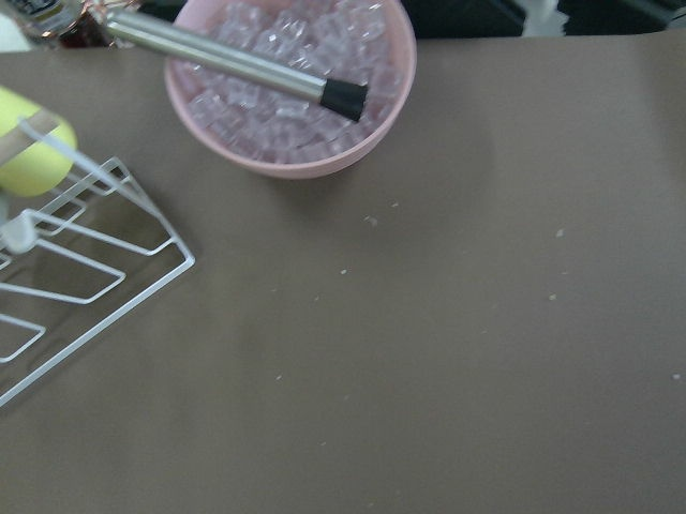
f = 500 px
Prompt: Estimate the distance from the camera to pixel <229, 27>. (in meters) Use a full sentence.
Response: The distance between the camera and pixel <229, 27> comes out to 0.377 metres.

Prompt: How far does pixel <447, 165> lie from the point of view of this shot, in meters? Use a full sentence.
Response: From where the picture was taken, pixel <447, 165> is about 0.412 metres away.

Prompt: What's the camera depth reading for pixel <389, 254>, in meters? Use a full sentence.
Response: The z-distance from the camera to pixel <389, 254> is 0.405 metres.

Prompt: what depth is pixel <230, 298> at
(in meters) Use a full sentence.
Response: The estimated depth of pixel <230, 298> from the camera is 0.404 metres.

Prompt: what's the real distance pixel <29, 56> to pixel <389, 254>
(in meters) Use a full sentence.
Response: The distance from pixel <29, 56> to pixel <389, 254> is 0.356 metres.

